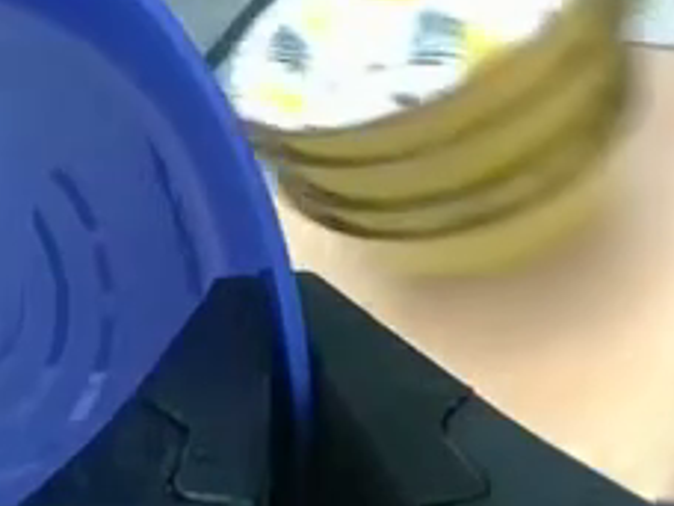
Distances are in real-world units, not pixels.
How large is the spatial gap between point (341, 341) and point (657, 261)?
0.840 feet

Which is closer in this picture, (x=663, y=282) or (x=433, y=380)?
(x=433, y=380)

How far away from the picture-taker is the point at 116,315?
0.443 feet

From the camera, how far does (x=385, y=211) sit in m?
0.29

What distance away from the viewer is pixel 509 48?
0.25 meters

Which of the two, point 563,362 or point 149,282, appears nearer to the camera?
point 149,282

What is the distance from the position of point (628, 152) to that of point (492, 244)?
0.10 m

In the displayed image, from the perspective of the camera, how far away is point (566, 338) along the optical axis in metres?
0.32

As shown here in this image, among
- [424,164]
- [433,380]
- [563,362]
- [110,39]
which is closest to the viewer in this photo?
[433,380]

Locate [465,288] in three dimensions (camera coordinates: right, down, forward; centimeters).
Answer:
(4.3, 1.1, 34.4)

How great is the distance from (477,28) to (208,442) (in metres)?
0.28

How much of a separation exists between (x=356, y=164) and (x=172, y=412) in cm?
20.9

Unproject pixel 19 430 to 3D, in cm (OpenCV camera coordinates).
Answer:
(-4.7, 2.6, 13.9)

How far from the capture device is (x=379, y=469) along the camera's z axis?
7.0 cm

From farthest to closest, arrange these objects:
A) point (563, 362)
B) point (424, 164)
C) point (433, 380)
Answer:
point (563, 362)
point (424, 164)
point (433, 380)

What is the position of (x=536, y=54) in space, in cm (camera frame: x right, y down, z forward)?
(5.1, -5.2, 25.7)

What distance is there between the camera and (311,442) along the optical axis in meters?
0.09

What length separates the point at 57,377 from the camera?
0.451ft

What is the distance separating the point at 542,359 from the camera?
315mm

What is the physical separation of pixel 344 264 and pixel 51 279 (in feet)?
0.79

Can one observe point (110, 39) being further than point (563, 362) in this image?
No

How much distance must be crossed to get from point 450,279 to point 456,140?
9.3 centimetres

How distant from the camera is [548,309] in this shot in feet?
1.07
